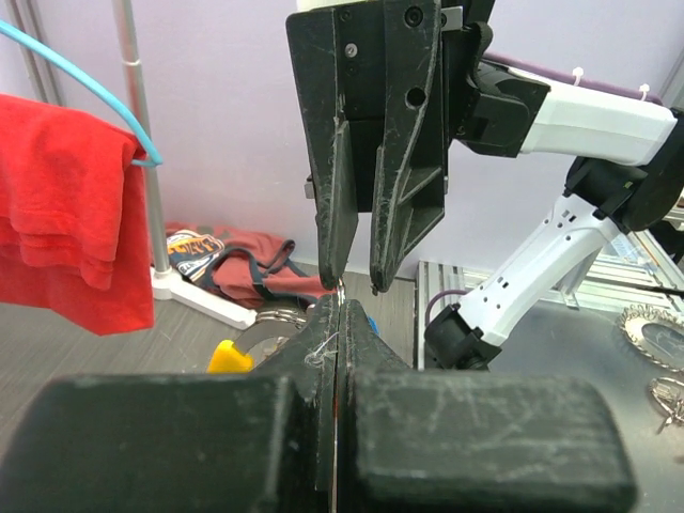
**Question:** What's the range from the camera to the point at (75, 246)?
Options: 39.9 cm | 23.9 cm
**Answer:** 39.9 cm

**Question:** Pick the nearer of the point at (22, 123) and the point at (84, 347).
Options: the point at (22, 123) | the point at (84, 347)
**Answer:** the point at (22, 123)

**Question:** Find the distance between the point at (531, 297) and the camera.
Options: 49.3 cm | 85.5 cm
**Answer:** 49.3 cm

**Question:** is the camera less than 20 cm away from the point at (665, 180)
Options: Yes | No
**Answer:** No

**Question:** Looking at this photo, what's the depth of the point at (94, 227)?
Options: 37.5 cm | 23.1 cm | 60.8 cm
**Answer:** 37.5 cm

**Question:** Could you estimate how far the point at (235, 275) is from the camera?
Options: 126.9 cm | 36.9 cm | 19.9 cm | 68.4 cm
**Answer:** 68.4 cm

